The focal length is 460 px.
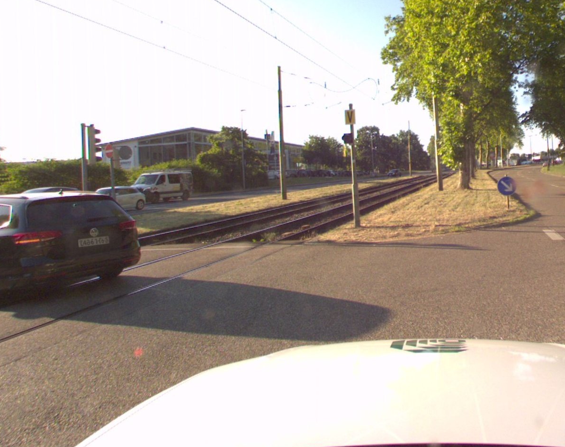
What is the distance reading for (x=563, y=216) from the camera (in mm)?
11577

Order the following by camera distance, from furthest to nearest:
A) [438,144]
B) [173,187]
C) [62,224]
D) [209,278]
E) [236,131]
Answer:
[236,131]
[173,187]
[438,144]
[209,278]
[62,224]

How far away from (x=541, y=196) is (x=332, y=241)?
45.6 ft

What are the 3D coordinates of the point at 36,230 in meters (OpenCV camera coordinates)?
(-2.89, 0.02, 6.98)

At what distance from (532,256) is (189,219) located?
47.8 ft

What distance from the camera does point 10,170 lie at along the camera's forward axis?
131 feet

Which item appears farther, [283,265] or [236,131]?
[236,131]

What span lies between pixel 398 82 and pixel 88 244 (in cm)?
4150

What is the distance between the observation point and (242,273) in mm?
7696

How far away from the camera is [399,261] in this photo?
7.34 m

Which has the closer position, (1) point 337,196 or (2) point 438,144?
(2) point 438,144

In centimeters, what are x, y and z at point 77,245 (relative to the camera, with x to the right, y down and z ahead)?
(-253, 23, 723)

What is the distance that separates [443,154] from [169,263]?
17988 millimetres

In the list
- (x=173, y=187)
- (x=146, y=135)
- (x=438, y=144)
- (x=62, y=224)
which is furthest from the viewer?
(x=146, y=135)

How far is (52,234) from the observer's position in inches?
279

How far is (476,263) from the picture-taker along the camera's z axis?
672 centimetres

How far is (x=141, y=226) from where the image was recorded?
787cm

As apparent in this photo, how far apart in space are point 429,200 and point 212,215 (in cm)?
904

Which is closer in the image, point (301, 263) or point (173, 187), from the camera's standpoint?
point (301, 263)

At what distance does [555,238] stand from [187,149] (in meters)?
78.2

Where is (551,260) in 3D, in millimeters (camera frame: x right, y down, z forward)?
(4087, 632, 6362)

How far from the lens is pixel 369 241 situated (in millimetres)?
9747

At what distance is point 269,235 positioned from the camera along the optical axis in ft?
40.4
